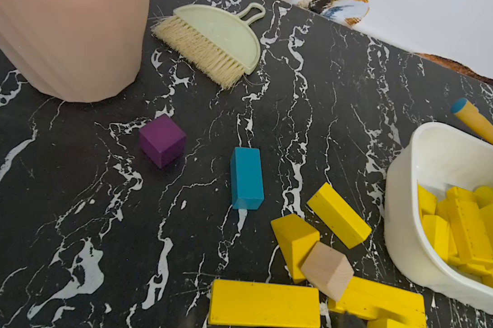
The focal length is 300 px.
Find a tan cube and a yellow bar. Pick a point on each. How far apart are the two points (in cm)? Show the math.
Tan cube: at (328, 270), depth ≈ 24.7 cm
Yellow bar: at (246, 303), depth ≈ 23.8 cm
Difference in the image plane ≈ 6.9 cm
Depth difference = 24.7 − 23.8 = 0.9 cm
Straight-line distance = √(difference in the image plane² + depth difference²) = √(6.9² + 0.9²) = 7.0 cm
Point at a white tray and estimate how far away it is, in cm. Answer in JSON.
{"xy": [445, 159], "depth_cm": 35.5}
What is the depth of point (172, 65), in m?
0.35
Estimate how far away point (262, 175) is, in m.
0.31
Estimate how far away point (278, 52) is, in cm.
40.9
